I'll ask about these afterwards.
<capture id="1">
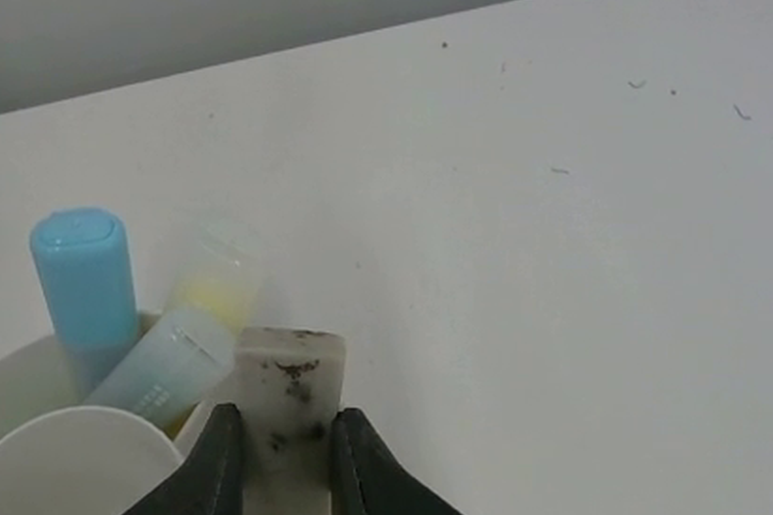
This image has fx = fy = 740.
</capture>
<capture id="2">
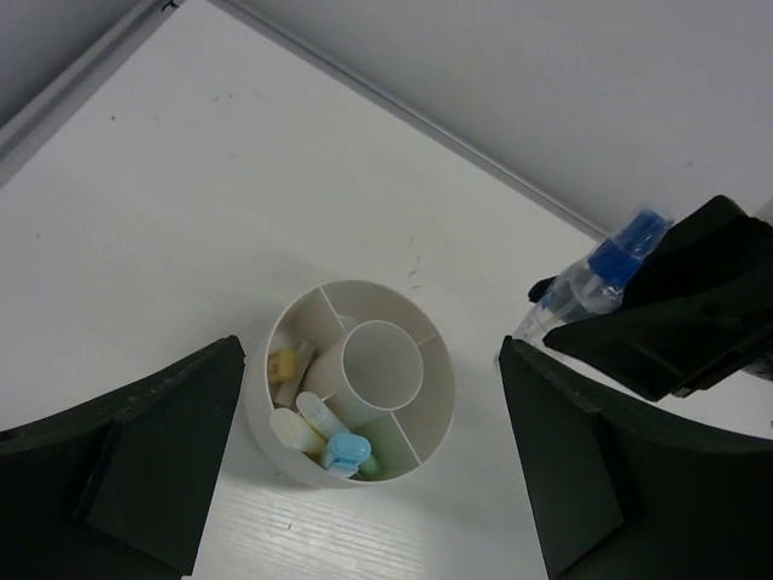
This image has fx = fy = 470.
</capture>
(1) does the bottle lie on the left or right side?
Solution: right
